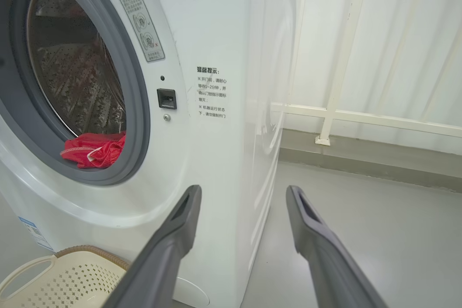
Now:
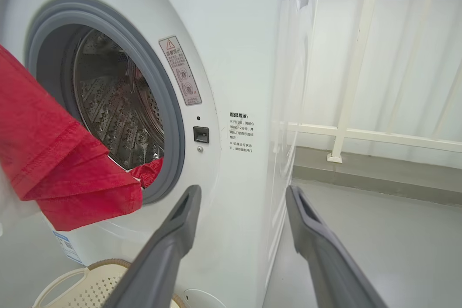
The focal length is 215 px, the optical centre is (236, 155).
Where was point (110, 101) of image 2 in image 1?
[78, 72]
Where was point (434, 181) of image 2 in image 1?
[421, 163]
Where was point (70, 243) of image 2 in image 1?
[37, 229]
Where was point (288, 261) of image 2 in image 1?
[273, 245]
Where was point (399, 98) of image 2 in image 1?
[389, 79]
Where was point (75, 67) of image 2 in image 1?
[29, 28]
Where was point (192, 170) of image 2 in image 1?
[160, 143]
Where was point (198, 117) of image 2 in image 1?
[162, 77]
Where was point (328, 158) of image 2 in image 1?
[316, 141]
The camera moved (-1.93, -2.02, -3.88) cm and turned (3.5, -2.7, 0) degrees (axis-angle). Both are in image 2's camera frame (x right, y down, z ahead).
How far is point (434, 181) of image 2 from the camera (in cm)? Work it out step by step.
In image 1: (421, 163)
Lens distortion: too large to triangulate
Estimated depth ≈ 83.5 cm
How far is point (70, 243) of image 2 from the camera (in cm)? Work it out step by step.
In image 1: (37, 229)
Lens distortion: too large to triangulate
Estimated depth ≈ 55.0 cm
